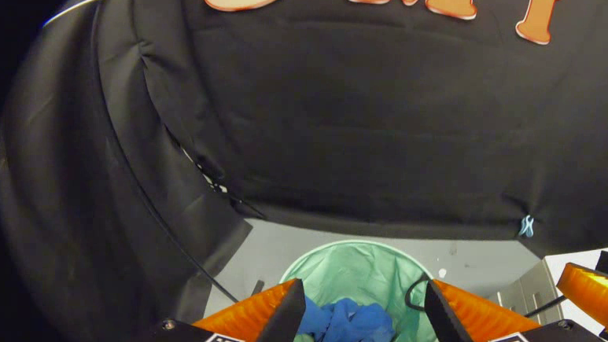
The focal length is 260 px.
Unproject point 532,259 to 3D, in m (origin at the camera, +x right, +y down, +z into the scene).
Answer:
(1.178, 0.552, 0.840)

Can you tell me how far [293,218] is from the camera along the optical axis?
118.9 centimetres

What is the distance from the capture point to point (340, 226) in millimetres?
1134

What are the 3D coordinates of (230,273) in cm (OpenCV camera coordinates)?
(-36.6, 51.9, 103.7)

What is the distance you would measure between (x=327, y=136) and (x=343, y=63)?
276 millimetres

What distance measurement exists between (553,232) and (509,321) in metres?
1.343

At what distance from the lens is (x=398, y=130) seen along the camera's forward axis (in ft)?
2.344

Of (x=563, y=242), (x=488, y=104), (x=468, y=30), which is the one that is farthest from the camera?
(x=563, y=242)

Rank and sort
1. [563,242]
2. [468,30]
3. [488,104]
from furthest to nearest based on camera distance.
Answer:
[563,242], [488,104], [468,30]

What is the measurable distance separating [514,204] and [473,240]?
0.347m

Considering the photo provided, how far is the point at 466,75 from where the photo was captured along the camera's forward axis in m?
0.524

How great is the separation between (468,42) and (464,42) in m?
0.012

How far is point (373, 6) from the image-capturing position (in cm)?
47.5

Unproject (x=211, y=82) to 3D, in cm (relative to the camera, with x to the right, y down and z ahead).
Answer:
(-32.7, -32.8, 75.7)

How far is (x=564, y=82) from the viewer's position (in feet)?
1.289

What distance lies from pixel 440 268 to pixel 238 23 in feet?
4.461

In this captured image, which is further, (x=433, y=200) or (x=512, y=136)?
(x=433, y=200)

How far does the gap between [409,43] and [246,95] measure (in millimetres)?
510

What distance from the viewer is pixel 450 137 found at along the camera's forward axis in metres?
0.674

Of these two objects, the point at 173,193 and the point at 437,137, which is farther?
the point at 173,193

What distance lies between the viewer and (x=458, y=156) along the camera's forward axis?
71.7cm

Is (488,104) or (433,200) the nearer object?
(488,104)

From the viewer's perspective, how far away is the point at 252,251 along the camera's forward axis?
113.9 centimetres
